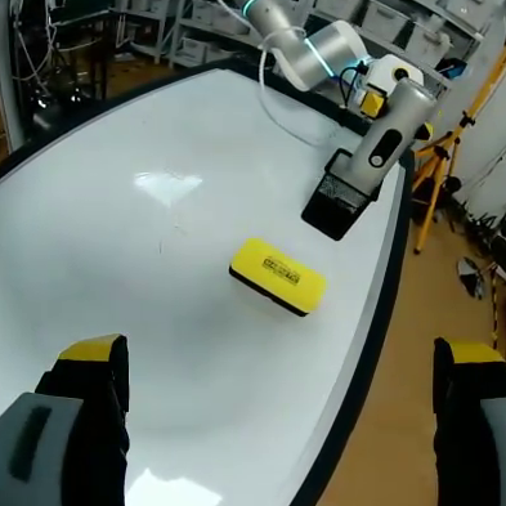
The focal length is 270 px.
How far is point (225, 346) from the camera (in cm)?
25.9
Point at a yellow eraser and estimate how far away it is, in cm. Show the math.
Location: (281, 278)
Endpoints: (238, 252), (319, 301)
Size in pixels = √((319 − 238)² + (301 − 252)²) = 95 px
Actual size ≈ 10.9 cm
Distance from the camera = focal length × actual size / size in pixels = 270 × 10.9 / 95 = 31.0 cm
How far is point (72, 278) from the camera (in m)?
0.239
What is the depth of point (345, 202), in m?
0.364
